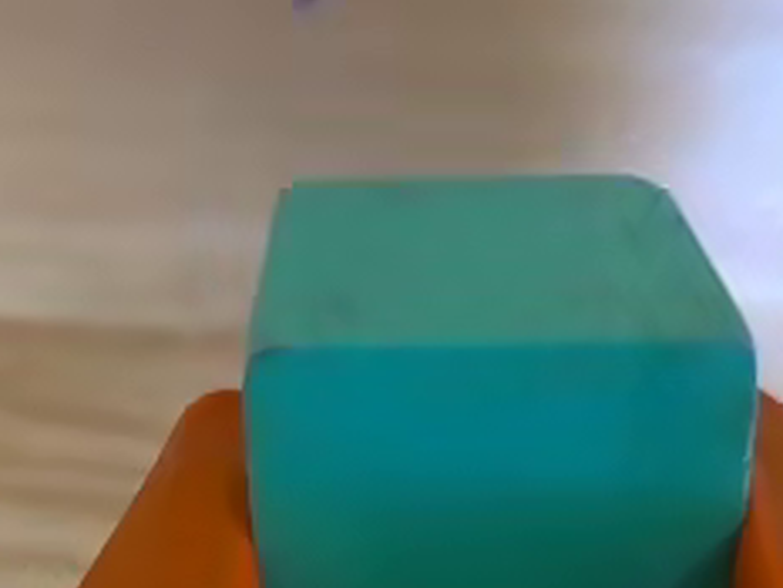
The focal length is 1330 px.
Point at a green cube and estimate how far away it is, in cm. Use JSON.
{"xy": [482, 445], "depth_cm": 10.7}
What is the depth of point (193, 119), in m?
0.190
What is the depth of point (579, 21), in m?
0.181
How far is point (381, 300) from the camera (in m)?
0.110
